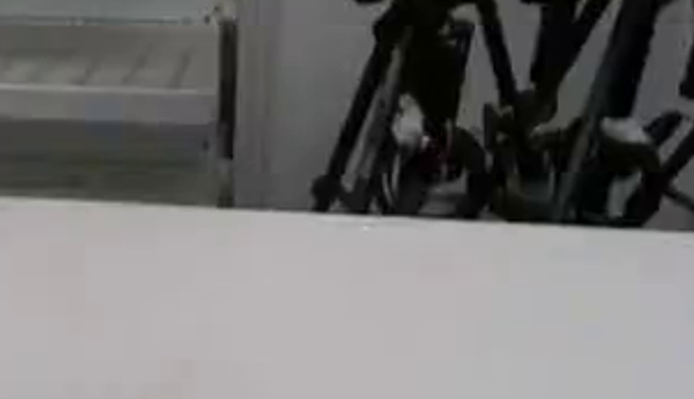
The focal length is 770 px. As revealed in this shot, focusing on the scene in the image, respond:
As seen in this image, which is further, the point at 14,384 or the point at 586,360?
the point at 586,360

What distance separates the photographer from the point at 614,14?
3.563 feet

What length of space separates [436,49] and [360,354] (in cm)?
62.9

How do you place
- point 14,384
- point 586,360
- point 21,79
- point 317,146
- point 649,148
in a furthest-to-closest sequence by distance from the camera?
1. point 317,146
2. point 649,148
3. point 21,79
4. point 586,360
5. point 14,384

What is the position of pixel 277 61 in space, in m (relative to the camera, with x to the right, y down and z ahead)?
(-0.125, -0.240, 1.372)

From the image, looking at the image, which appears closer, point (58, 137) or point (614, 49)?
point (614, 49)

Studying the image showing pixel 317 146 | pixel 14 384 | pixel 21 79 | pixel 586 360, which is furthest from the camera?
pixel 317 146

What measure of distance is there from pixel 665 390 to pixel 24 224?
1.076 feet

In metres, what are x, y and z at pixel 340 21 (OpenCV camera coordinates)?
(-0.018, -0.298, 1.357)

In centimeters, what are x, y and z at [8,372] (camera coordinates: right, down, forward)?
(-13.8, 7.0, 28.9)

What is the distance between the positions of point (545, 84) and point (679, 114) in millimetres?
269

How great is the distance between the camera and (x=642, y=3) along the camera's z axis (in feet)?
3.361

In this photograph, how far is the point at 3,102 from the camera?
859mm

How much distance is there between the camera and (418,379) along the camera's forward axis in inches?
12.50

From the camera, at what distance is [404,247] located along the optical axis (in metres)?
0.429

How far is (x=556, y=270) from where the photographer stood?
421 millimetres

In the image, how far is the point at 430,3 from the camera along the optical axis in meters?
0.928

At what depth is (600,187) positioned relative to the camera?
1116mm

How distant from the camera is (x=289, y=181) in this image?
4.703 ft

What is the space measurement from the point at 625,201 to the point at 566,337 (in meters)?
0.878

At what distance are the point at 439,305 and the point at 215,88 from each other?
0.576 metres

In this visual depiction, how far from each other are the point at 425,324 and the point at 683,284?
0.475 ft
